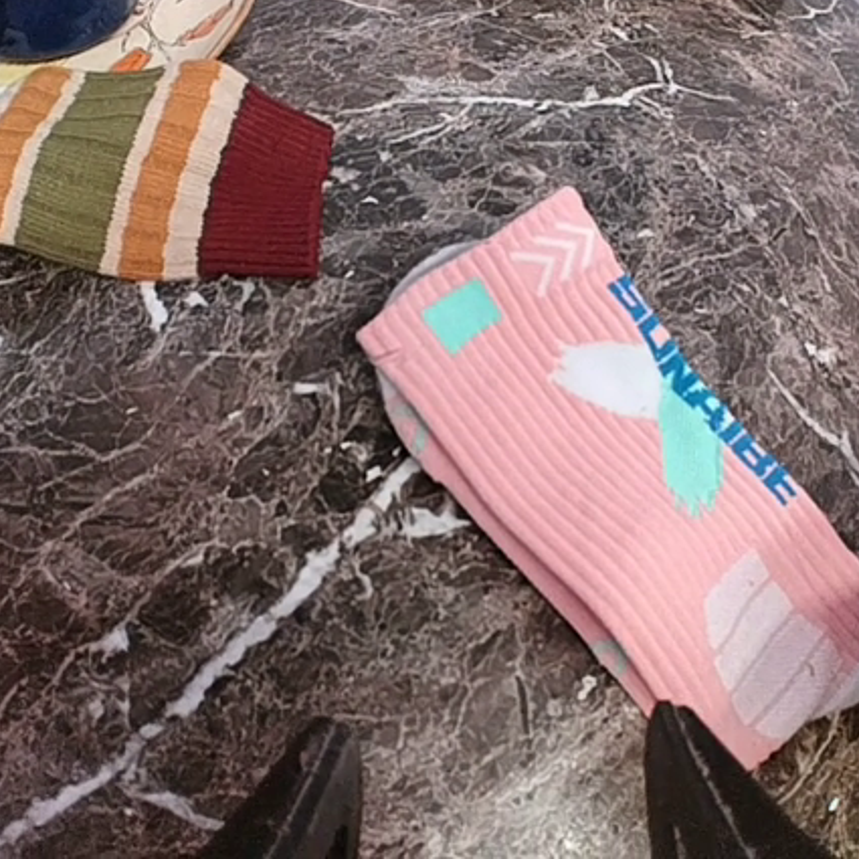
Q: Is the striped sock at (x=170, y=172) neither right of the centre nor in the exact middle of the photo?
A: Yes
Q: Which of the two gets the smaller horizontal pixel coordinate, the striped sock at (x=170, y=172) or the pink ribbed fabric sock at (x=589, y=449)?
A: The striped sock
